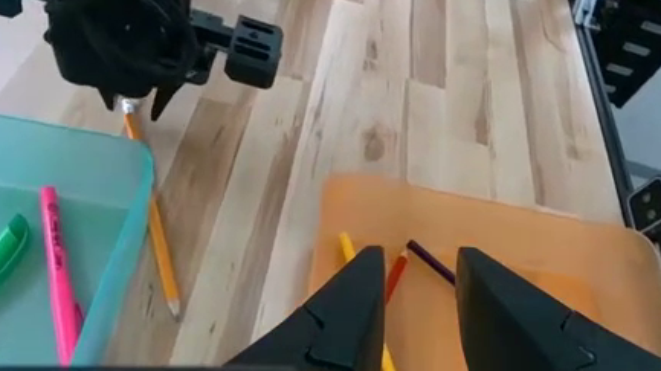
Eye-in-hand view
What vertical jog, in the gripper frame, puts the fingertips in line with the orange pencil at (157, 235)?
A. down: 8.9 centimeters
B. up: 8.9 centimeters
A
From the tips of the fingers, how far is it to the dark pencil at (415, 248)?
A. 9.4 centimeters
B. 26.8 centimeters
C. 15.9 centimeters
B
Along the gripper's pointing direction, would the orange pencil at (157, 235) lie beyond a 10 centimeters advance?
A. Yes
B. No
A
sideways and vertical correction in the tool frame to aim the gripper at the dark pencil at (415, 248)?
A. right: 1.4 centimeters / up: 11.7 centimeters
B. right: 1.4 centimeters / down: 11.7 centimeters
B
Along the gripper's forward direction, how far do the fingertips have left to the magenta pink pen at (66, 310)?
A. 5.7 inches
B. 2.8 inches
A
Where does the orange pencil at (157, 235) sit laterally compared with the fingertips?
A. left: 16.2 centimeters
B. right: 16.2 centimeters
A
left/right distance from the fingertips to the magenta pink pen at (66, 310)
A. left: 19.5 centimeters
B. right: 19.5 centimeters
A
